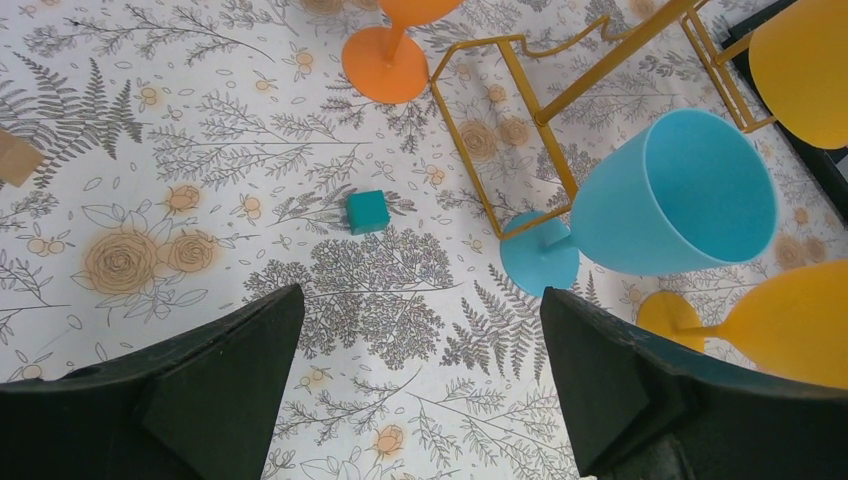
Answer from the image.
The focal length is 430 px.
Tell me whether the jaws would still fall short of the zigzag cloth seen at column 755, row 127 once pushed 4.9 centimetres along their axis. I don't see any zigzag cloth in this image.
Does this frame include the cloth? yes
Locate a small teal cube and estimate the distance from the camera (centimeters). column 366, row 210, 30.7 centimetres
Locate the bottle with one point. No bottle in view, so I can't say.
